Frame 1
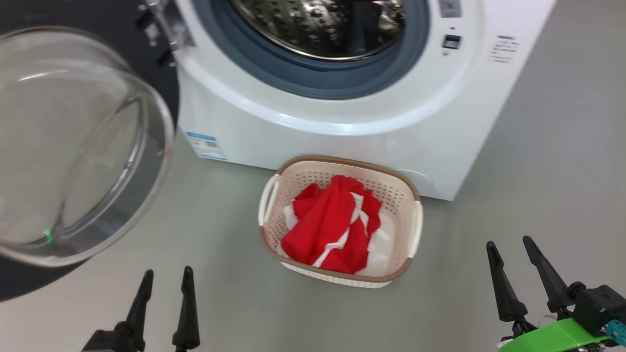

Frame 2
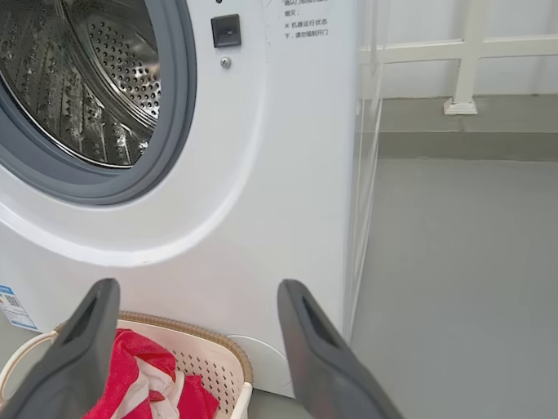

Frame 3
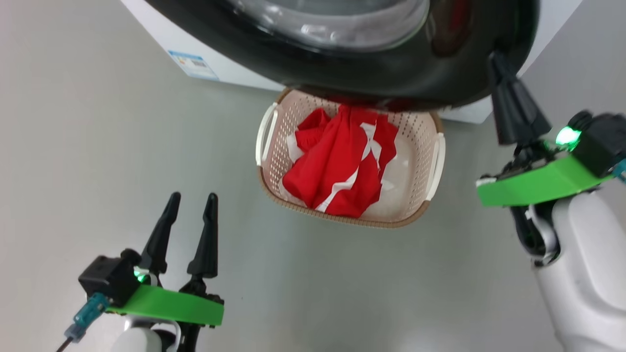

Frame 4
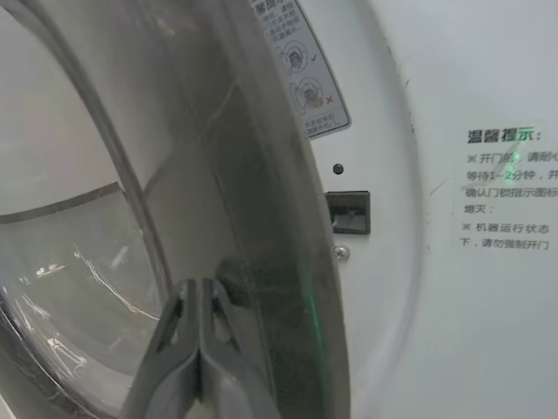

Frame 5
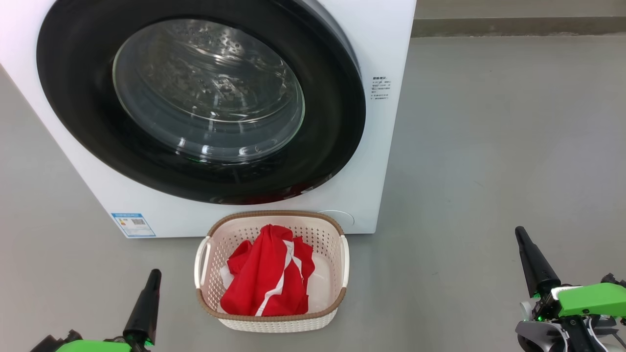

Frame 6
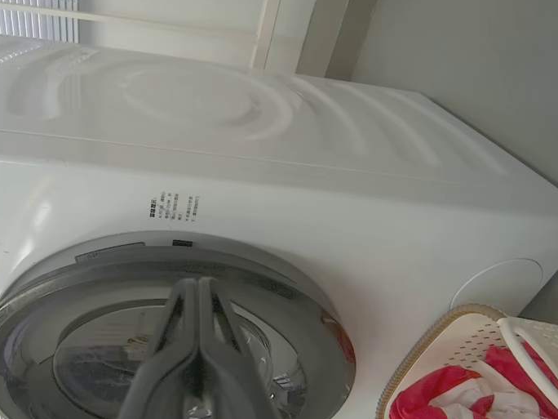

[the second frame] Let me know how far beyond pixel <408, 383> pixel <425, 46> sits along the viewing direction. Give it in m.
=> 0.495
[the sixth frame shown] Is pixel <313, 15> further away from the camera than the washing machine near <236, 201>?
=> yep
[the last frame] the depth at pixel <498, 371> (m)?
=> 0.517
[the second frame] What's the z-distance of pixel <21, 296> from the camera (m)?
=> 0.585
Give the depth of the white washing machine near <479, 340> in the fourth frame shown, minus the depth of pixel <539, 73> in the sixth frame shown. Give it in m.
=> -0.424
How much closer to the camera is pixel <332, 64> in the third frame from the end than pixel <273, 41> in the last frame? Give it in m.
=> 1.012
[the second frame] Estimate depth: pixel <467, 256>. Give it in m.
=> 0.791
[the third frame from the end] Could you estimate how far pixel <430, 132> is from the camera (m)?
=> 0.173
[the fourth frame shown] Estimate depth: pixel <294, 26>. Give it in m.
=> 0.181
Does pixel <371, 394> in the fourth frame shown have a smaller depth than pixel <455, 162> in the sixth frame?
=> yep
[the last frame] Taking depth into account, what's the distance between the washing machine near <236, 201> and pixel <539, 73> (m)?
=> 0.464
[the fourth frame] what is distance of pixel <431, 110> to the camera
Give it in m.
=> 0.168
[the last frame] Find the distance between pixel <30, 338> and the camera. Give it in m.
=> 0.409
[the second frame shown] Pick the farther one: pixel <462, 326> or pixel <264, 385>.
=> pixel <462, 326>
